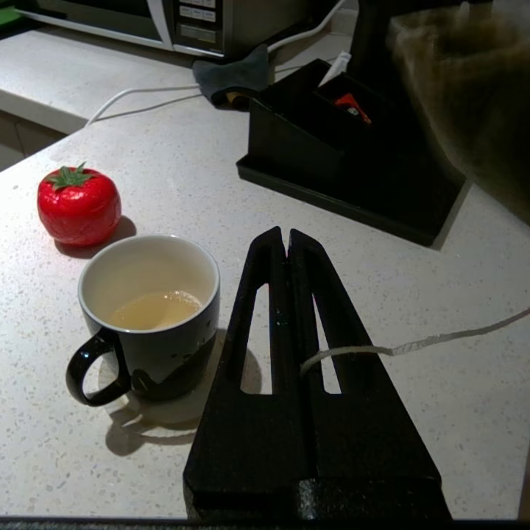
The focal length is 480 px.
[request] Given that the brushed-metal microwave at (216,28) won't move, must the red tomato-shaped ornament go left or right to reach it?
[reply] right
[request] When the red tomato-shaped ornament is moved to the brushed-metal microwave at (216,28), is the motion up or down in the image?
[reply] up
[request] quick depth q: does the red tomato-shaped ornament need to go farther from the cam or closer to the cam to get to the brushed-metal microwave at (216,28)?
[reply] farther
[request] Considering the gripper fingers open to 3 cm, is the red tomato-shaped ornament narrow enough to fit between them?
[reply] no
